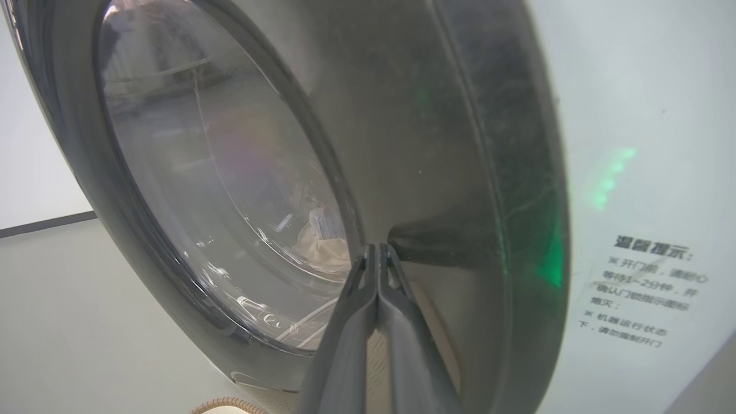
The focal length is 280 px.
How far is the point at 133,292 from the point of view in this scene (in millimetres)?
823

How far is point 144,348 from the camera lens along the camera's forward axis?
2.131 feet

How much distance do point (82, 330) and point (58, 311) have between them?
0.156 meters

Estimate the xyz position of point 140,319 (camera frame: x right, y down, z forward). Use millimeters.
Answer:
(-595, 300, 726)

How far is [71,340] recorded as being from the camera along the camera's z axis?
677 millimetres

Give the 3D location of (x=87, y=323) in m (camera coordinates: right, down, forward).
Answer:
(-0.747, 0.314, 0.724)

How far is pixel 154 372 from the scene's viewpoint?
593mm

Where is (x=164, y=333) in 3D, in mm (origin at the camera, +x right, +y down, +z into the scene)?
(-499, 316, 683)

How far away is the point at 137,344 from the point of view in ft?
2.164

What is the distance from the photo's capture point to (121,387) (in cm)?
56.2

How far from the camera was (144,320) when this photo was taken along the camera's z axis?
0.726m

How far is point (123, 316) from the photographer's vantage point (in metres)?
0.741

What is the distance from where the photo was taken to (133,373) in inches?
23.30
